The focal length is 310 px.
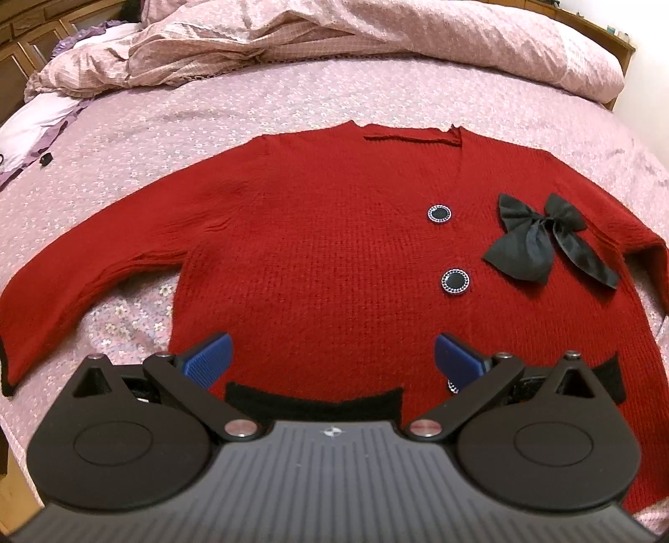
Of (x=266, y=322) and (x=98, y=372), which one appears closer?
(x=98, y=372)

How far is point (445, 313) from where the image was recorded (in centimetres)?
21.0

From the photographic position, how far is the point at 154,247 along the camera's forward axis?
22.6 centimetres

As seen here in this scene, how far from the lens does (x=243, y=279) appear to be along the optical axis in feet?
0.734

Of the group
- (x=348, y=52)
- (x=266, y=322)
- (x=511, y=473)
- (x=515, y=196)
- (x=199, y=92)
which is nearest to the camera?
(x=511, y=473)

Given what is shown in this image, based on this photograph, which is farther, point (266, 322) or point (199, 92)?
point (199, 92)

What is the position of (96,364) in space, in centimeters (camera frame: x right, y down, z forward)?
(-7.5, 3.2, 7.3)

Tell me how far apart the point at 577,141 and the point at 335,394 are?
57.1 centimetres

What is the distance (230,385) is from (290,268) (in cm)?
9.6

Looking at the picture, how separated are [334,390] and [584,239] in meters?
0.288

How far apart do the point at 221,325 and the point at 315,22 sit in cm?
61.0

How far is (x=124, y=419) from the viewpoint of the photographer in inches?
2.09

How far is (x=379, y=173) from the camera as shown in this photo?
0.305 m

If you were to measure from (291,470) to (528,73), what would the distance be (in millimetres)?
880

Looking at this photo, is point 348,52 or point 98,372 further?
point 348,52

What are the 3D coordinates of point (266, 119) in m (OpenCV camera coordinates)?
(-0.095, -0.205, 0.407)

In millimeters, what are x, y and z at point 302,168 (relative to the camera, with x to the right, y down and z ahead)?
(-31, -95, 305)

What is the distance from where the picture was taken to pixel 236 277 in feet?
0.736

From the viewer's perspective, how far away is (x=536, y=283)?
0.728 feet

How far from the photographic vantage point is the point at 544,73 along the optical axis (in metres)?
0.548

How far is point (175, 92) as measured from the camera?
1.660 feet

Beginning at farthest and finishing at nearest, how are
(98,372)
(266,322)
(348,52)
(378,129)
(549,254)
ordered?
(348,52) → (378,129) → (549,254) → (266,322) → (98,372)

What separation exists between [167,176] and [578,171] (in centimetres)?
54.3
